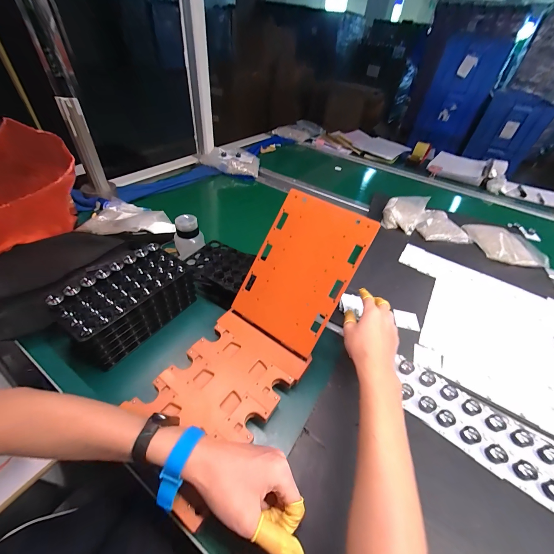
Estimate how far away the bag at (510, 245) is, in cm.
74.0
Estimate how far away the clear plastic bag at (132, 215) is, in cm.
66.6
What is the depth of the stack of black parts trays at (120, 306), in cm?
43.9
